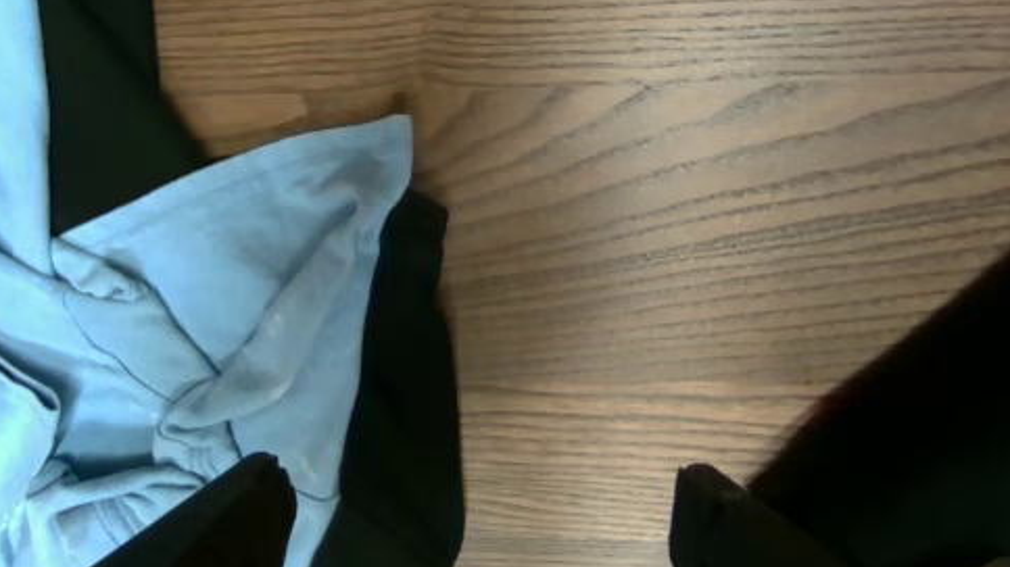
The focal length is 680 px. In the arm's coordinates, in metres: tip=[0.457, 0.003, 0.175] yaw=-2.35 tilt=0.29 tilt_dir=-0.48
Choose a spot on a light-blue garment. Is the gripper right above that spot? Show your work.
Light-blue garment: pixel (55, 374)
Going straight down, the gripper lands at: (518, 253)
Offset right in the picture ≈ -0.191 m
Offset up in the picture ≈ -0.053 m
Picture right, in the arm's axes = (cos(yaw), sin(yaw)) = (cos(-2.35), sin(-2.35)) = (-0.703, -0.711)
Picture up, in the arm's axes = (-sin(yaw), cos(yaw)) = (0.711, -0.703)
Move = offset right × picture right + offset up × picture up = -0.191 × (-0.703, -0.711) + (-0.053) × (0.711, -0.703) = (0.097, 0.173) m
Target = tip + move = (0.457, 0.003) + (0.097, 0.173) = (0.554, 0.176) m
Length of the move = √(0.097² + 0.173²) = 0.198 m
Lined up (within 0.02 m)? 0.198 ≥ 0.02, so no
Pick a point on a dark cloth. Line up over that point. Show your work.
Dark cloth: pixel (965, 463)
Going straight down, the gripper lands at: (518, 253)
Offset right in the picture ≈ 0.168 m
Offset up in the picture ≈ -0.069 m
Picture right, in the arm's axes = (cos(yaw), sin(yaw)) = (cos(-2.35), sin(-2.35)) = (-0.703, -0.711)
Picture up, in the arm's axes = (-sin(yaw), cos(yaw)) = (0.711, -0.703)
Move = offset right × picture right + offset up × picture up = 0.168 × (-0.703, -0.711) + (-0.069) × (0.711, -0.703) = (-0.167, -0.071) m
Target = tip + move = (0.457, 0.003) + (-0.167, -0.071) = (0.290, -0.068) m
Length of the move = √((-0.167)² + (-0.071)²) = 0.181 m
Lined up to begin with (within 0.02 m)? 0.181 ≥ 0.02, so no
